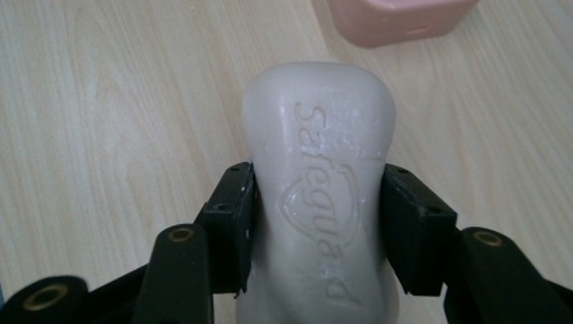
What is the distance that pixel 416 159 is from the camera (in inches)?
6.81

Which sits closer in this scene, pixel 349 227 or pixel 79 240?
pixel 349 227

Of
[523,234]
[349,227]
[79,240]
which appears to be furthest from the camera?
[523,234]

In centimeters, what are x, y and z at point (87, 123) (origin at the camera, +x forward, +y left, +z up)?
(15.7, 10.7, 2.1)

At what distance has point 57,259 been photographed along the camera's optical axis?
14.3 cm

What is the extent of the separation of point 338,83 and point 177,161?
112 millimetres

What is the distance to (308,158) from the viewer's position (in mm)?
71

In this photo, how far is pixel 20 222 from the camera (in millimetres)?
144

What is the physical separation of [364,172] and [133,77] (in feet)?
0.485

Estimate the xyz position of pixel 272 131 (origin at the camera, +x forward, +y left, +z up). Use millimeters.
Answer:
(75, 3, 8)

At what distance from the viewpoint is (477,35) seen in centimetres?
19.4

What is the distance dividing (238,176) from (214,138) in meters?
0.085

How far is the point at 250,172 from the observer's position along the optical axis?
0.282ft

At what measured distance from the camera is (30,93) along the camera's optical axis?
6.15 inches

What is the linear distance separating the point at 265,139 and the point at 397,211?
3.8 cm

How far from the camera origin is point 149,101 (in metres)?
0.162

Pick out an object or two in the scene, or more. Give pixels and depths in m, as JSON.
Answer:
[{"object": "dish", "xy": [397, 20], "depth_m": 0.161}, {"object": "soap", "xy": [318, 182], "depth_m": 0.071}]

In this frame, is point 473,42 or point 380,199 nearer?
point 380,199
